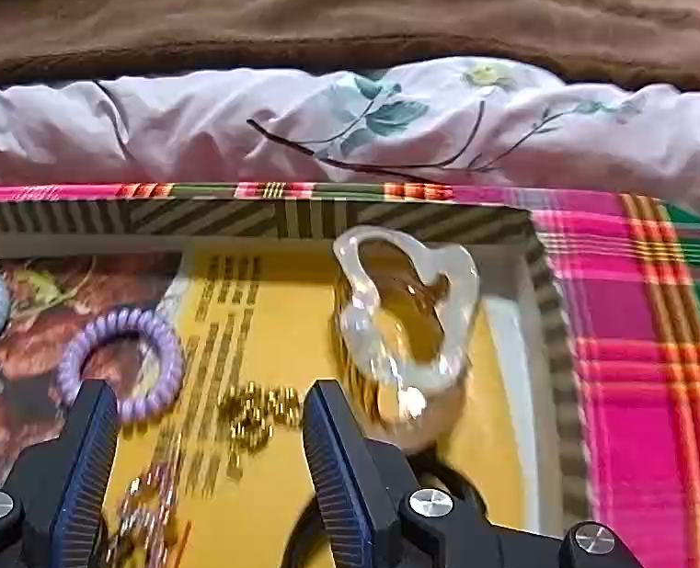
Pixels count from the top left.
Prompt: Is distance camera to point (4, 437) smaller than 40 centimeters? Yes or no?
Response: yes

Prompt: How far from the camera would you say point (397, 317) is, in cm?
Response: roughly 22.5 centimeters

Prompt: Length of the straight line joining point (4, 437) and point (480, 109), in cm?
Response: roughly 39.1 centimeters

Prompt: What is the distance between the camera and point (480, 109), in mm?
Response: roughly 425 millimeters

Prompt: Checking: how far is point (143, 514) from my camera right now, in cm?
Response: roughly 17.0 centimeters

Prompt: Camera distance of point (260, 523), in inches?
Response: roughly 6.8 inches

